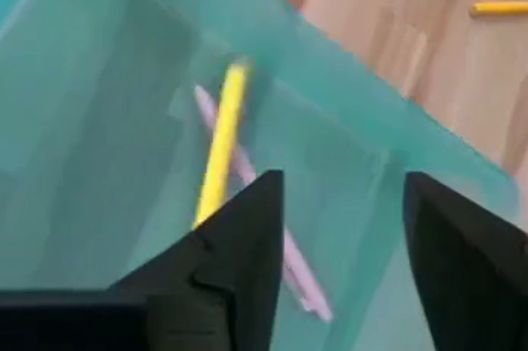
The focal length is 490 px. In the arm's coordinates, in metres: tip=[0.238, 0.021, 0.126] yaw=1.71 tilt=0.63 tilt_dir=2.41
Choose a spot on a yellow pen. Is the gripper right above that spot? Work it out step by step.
Yellow pen: at (219, 143)
Going straight down, the gripper lands at: (183, 161)
Gap right in the image ≈ 0.016 m
Gap up in the image ≈ 0.008 m
Image right, in the arm's axes = (cos(yaw), sin(yaw)) = (cos(1.71), sin(1.71)) = (-0.139, 0.990)
Image up, in the arm's axes = (-sin(yaw), cos(yaw)) = (-0.990, -0.139)
Move = gap right × image right + gap up × image up = 0.016 × (-0.139, 0.990) + 0.008 × (-0.990, -0.139) = (-0.010, 0.015) m
Goal = tip + move = (0.238, 0.021) + (-0.010, 0.015) = (0.228, 0.036) m
Distance to move = √((-0.010)² + 0.015²) = 0.018 m
Lined up (within 0.02 m)? 0.018 < 0.02, so yes
